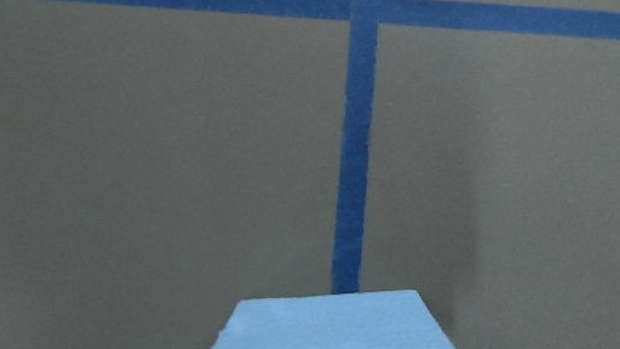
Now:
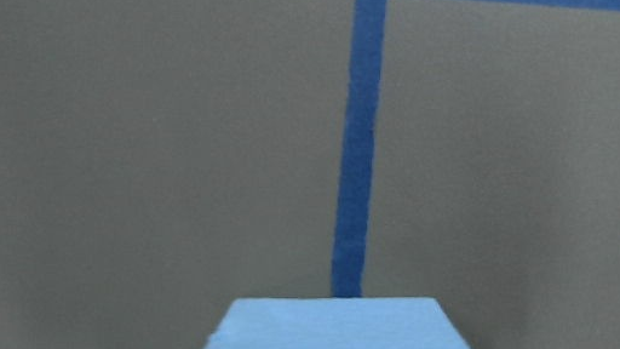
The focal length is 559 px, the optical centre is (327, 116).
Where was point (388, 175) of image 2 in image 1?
[381, 184]
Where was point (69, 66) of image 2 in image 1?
[96, 91]
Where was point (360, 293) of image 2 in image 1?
[357, 288]
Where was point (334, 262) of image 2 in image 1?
[335, 262]
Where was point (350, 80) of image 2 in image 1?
[347, 101]
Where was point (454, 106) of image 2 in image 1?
[438, 122]
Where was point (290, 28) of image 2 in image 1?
[292, 55]
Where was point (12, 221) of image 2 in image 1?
[47, 231]
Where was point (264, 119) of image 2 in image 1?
[271, 136]
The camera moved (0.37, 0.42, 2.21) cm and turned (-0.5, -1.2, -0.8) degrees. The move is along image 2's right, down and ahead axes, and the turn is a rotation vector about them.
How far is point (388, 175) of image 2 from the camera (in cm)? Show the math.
Match in image 1: (381, 184)
Lens distortion: small
With the camera's turn undone = (381, 184) rotated by (0.5, 1.2, 0.8) degrees = (392, 180)
Shift in y = 180 - 175 = 5 px, too small to triangulate
Estimated depth ~ 16.7 cm
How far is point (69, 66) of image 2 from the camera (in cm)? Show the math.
Match in image 1: (96, 91)
Lens distortion: small
With the camera's turn undone = (96, 91) rotated by (0.5, 1.2, 0.8) degrees = (110, 83)
Shift in x = 110 - 69 = 41 px
Pixels from centre = 110 - 327 = -217 px
Depth = (focal length * move right - pixels from centre * move ahead) / shift = (559 * 0.37 - (-217) * 2.21) / 41 = (206.83 - (-479.57)) / 41 = 686.4 / 41 = 16.7 cm
